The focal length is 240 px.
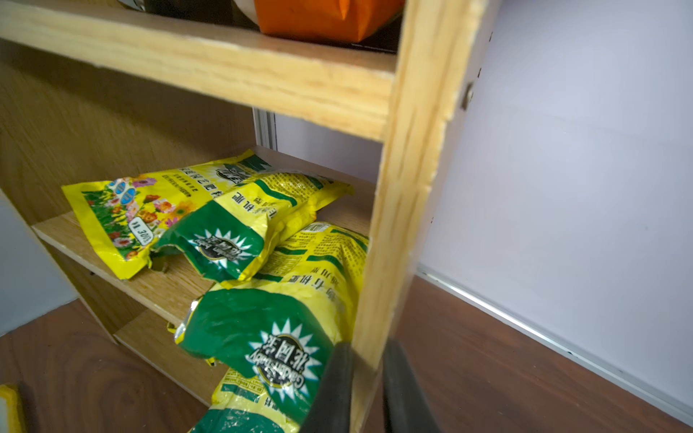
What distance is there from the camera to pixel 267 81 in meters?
0.064

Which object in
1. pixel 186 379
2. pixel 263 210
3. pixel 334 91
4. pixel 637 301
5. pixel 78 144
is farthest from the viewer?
pixel 637 301

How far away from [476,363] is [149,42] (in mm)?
449

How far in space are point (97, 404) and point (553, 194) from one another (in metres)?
0.592

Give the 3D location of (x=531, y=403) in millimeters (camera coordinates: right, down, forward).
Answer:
(241, 233, 323)

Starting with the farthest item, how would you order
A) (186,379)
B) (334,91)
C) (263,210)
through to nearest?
1. (186,379)
2. (263,210)
3. (334,91)

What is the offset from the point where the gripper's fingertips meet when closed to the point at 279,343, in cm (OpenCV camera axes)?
(-3.7, 1.0, 2.8)

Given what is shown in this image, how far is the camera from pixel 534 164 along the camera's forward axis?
327mm

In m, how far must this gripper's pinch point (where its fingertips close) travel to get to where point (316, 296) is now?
0.057

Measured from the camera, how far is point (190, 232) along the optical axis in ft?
0.527

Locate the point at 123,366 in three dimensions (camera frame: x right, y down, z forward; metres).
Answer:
(-0.273, 0.168, 0.291)

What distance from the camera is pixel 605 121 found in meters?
0.274

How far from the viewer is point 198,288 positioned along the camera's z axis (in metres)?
0.182

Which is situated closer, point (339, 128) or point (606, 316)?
point (339, 128)

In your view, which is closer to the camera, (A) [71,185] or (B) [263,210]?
(B) [263,210]

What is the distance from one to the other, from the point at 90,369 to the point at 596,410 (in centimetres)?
64.5

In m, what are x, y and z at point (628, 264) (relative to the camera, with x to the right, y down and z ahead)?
(0.360, 0.058, 0.314)

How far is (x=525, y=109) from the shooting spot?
30.8 centimetres

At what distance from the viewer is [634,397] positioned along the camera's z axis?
34.6 cm

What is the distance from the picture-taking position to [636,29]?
23.8 cm

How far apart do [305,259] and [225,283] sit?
2.04 inches

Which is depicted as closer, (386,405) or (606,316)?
(386,405)

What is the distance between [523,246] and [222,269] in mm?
417

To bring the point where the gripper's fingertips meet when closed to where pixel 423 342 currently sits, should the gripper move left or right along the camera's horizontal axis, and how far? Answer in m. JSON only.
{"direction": "right", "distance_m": 0.111}

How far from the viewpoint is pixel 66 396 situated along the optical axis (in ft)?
0.859

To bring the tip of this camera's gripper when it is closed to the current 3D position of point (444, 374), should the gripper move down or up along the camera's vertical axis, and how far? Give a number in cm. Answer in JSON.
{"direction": "down", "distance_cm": 15.1}

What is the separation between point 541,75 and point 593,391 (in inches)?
16.27
